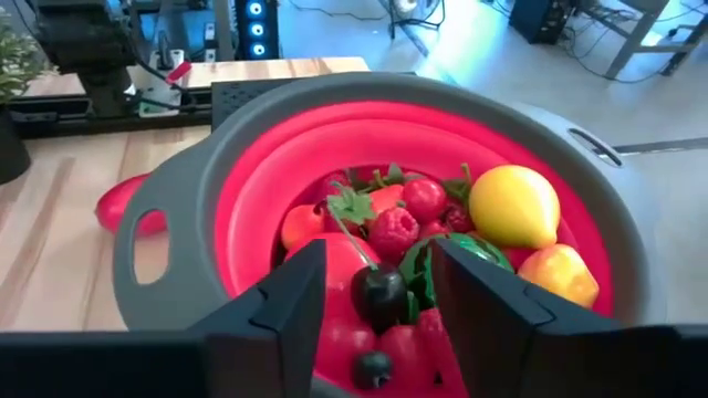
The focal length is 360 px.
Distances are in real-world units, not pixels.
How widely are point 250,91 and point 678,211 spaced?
2.135 meters

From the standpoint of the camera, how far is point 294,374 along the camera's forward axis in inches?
2.75

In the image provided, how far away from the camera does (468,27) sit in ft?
9.792

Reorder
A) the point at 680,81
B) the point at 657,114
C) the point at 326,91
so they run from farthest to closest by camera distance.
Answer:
the point at 680,81 > the point at 657,114 > the point at 326,91

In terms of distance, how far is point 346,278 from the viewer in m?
0.160

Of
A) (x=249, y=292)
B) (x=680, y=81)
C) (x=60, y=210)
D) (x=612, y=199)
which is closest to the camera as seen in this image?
(x=249, y=292)

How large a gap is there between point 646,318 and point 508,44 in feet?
10.412

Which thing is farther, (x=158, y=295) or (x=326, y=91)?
(x=326, y=91)

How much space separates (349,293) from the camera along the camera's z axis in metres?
0.149

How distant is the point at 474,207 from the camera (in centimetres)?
19.2

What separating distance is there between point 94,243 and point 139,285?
31.7 centimetres

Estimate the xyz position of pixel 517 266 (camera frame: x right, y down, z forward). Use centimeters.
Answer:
(7.9, 3.3, 17.1)

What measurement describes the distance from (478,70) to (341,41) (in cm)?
98.8

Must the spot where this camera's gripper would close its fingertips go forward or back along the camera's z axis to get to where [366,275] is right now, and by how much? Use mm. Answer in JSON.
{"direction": "forward", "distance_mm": 34}

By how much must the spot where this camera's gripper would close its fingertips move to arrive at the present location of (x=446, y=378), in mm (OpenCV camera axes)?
(24, 47, 21)

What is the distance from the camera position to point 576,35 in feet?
9.337

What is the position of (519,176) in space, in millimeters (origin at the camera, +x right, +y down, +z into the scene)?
(86, -11, 184)

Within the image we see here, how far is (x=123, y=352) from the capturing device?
1.37 inches

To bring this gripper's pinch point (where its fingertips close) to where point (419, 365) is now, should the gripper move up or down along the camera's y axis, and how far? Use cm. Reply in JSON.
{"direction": "down", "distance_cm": 4.3}

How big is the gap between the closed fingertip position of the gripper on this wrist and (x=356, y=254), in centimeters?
6.1

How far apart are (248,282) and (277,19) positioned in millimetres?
2134

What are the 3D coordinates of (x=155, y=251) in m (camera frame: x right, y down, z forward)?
(-0.200, 0.055, 0.365)

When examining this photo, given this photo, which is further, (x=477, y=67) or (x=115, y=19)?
(x=477, y=67)

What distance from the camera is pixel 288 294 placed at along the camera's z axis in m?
0.070

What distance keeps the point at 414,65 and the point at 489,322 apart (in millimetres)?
2576

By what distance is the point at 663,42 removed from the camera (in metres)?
2.590

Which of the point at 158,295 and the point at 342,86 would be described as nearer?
the point at 158,295
